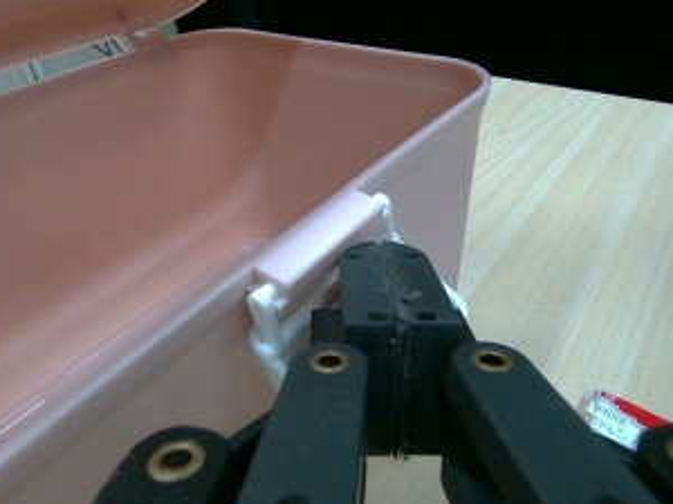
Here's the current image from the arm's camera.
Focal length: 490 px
is the surface at column 140, row 276 nearer to camera compared to the white latch near column 315, row 263
Format: JSON
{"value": false}
How far apart are the surface at column 72, row 446 and the white latch near column 315, row 263 in real space, point to point (cm)? Format: JSON
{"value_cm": 4.3}
the surface at column 577, row 164 further than 20 cm from cam
Format: JSON
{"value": true}
Compute the norm of the vector from the surface at column 140, row 276 to the surface at column 243, row 151. Report lengths in cm. Format: JSON
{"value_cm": 8.8}
The surface at column 243, row 151 — depth (cm)? Format: JSON
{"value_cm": 27.3}
I'm checking: the surface at column 72, row 446 further than 3 cm from the camera? Format: JSON
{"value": true}
Kindly provide the distance between the surface at column 265, row 54 and the surface at column 577, row 164. Report lengths in cm. Format: JSON
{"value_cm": 25.9}
